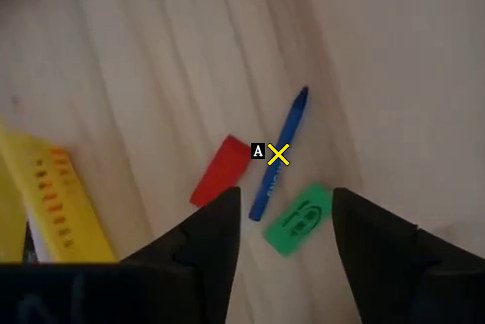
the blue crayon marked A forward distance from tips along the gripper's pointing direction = 0.091 m
